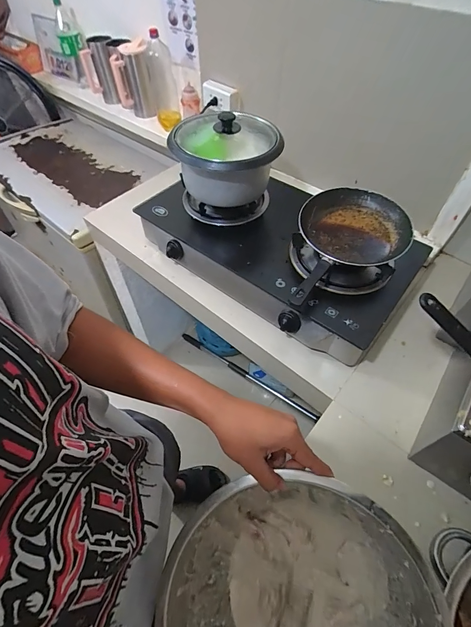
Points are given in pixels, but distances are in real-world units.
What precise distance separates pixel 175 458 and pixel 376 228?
736mm

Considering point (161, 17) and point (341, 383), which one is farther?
point (161, 17)

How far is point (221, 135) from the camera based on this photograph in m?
0.699

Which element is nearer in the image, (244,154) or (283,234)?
(244,154)

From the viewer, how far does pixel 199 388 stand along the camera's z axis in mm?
368

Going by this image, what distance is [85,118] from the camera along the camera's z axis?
1.603 m

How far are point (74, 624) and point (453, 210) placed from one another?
99.6cm

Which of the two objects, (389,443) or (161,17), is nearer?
(389,443)

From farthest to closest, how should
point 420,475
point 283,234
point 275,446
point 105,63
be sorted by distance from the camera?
1. point 105,63
2. point 283,234
3. point 420,475
4. point 275,446

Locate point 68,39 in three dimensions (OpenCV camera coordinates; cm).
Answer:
(-68.8, -112.7, 132.0)

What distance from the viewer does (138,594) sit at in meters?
0.355

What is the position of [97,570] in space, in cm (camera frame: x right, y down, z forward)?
(-10.3, 19.3, 24.1)

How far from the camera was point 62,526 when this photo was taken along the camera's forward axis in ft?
0.728

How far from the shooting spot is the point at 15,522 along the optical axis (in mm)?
187

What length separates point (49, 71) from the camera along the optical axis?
153.0 centimetres

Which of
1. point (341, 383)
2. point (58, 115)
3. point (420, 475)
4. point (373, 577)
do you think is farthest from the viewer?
point (58, 115)

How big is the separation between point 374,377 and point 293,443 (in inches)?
15.76

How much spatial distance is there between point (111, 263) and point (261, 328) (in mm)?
602

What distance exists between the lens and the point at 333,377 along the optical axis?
67.1cm

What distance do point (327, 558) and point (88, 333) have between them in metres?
0.450

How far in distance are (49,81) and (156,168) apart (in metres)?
0.757

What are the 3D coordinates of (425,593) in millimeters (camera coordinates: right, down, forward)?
(189, 279, 319)

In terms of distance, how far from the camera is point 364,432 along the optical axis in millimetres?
613
